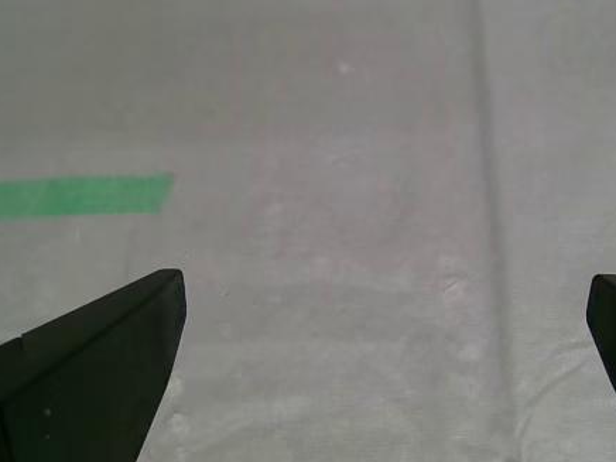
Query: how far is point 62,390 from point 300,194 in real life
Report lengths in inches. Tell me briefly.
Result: Going straight from point 300,194 to point 62,390 covers 8.4 inches.
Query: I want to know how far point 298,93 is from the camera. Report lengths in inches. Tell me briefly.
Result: Point 298,93 is at a depth of 11.0 inches.
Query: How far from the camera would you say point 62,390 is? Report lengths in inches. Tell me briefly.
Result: Along the camera's viewing axis, point 62,390 is 2.7 inches out.
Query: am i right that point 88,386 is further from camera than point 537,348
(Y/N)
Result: N
